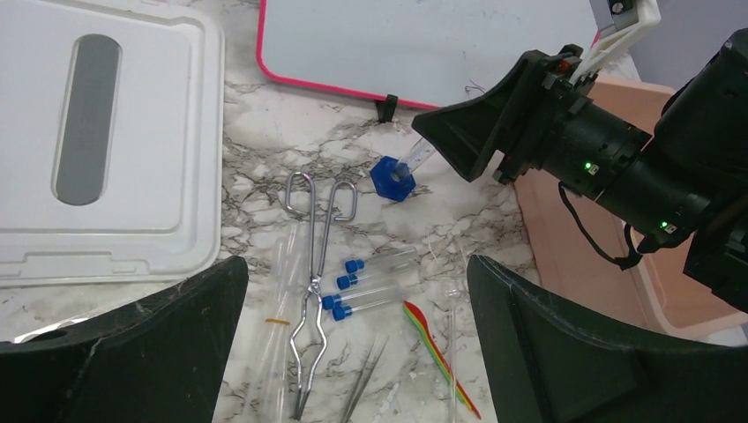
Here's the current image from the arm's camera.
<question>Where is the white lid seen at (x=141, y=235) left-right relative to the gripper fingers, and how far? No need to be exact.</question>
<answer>Left: 19 cm</answer>
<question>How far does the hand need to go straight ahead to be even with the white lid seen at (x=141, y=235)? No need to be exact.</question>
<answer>11 cm</answer>
